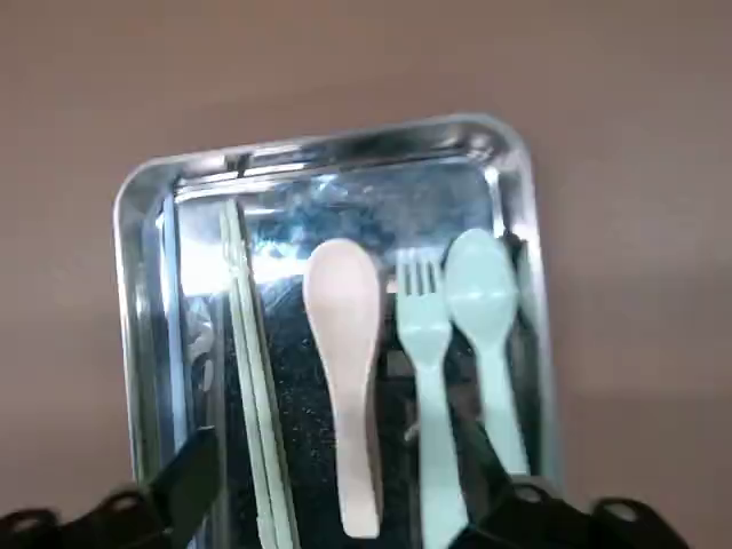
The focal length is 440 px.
The gripper is lined up with the spoon at (478, 273) once it moves 6 cm right and 5 cm up.
Measured along the approach axis, the fingertips are short of the spoon at (478, 273) by 6 cm.
